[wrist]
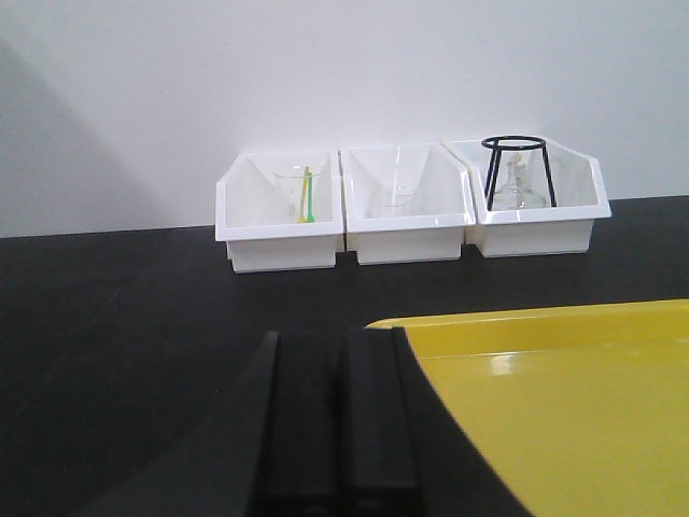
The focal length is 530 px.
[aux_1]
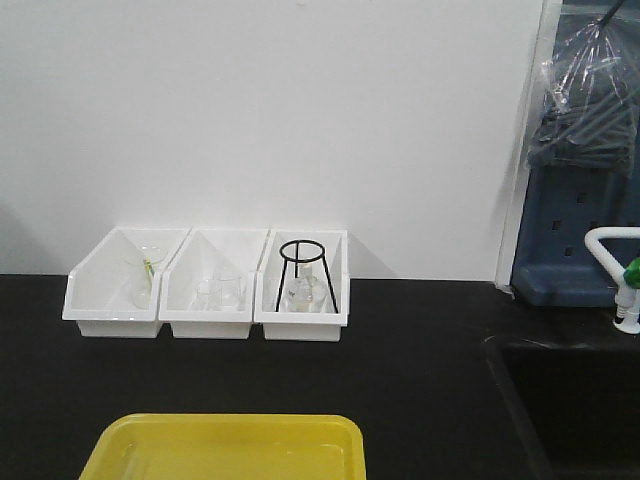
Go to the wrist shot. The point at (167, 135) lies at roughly 82.7 cm from the camera.
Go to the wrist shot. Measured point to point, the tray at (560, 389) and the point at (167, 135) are 66.2 cm apart.
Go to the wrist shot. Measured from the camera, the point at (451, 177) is 69.1 cm away.
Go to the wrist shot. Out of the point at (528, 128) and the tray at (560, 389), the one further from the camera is the point at (528, 128).
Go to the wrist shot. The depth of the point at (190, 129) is 82.4 cm.
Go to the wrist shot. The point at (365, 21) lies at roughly 77.0 cm from the camera.
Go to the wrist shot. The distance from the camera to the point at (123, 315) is 59.5 cm.
